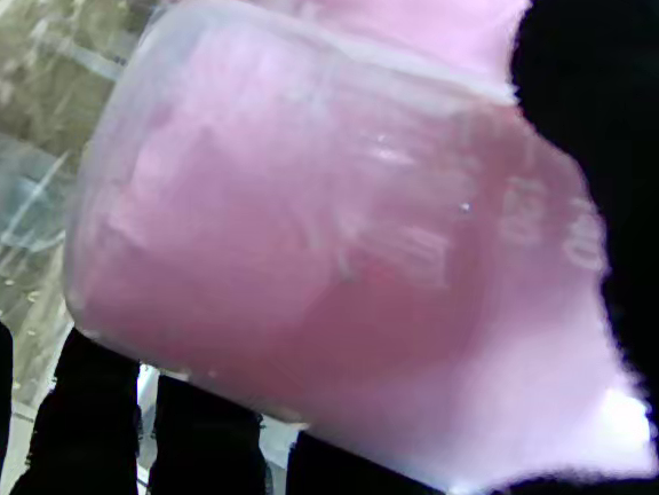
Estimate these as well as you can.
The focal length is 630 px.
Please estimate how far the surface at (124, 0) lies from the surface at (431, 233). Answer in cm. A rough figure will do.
13
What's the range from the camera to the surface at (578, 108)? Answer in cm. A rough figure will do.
7
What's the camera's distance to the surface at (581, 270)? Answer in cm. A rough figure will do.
8
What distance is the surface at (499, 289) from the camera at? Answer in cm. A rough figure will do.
8
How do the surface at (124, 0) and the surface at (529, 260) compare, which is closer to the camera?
surface at (529, 260)
